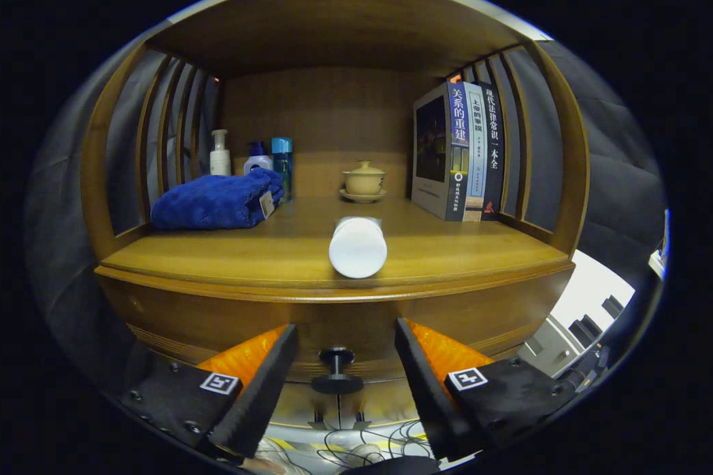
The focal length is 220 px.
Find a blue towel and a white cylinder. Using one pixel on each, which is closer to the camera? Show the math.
Blue towel: at (213, 203), depth ≈ 23.6 cm
White cylinder: at (358, 246), depth ≈ 13.9 cm
Comparison: 13.9 < 23.6
Answer: white cylinder
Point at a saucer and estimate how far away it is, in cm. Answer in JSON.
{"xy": [361, 198], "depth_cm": 40.6}
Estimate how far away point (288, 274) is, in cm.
15.7
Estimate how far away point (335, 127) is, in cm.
43.4
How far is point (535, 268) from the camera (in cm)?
15.8
